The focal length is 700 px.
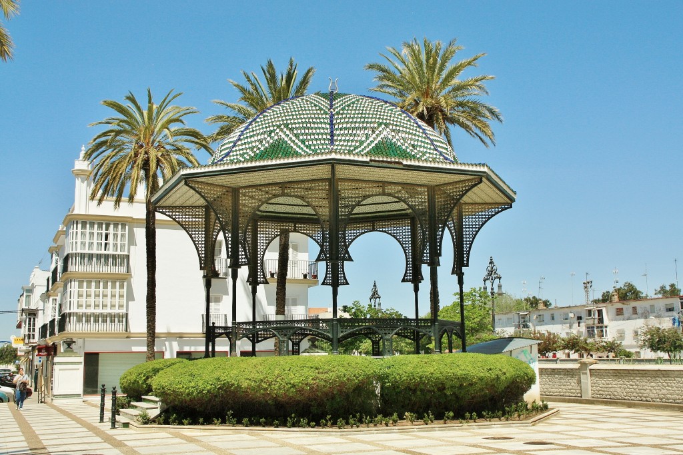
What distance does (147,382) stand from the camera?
854 inches

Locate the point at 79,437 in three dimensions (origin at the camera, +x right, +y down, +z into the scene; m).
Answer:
(-6.12, 4.91, 16.36)

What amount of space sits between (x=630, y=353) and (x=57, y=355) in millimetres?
44493

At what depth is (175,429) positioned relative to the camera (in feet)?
55.4

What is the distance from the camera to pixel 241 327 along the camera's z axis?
20250 millimetres

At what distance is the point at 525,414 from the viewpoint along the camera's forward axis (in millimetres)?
18562

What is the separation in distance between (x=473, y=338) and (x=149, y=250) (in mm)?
22529

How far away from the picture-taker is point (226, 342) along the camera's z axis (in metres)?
44.3

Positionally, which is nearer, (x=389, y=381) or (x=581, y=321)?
(x=389, y=381)

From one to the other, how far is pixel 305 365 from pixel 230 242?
252 inches

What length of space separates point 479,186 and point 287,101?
660 cm

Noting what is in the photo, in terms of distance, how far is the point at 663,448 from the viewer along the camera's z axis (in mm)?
13445

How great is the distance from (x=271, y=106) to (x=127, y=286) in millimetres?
23661

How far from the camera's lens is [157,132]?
105 feet

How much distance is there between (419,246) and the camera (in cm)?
2444

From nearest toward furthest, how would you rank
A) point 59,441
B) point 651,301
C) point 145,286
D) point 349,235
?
point 59,441 < point 349,235 < point 145,286 < point 651,301

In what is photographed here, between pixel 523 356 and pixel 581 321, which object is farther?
pixel 581 321

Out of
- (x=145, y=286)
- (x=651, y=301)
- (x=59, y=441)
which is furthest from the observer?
(x=651, y=301)

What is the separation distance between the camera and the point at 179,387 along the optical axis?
16.8m

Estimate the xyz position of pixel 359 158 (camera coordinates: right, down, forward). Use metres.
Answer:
(0.49, -1.82, 18.53)

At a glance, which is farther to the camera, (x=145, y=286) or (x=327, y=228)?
(x=145, y=286)

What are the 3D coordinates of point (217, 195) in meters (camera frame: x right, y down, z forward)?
(-3.73, -0.96, 20.98)

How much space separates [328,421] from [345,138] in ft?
26.7
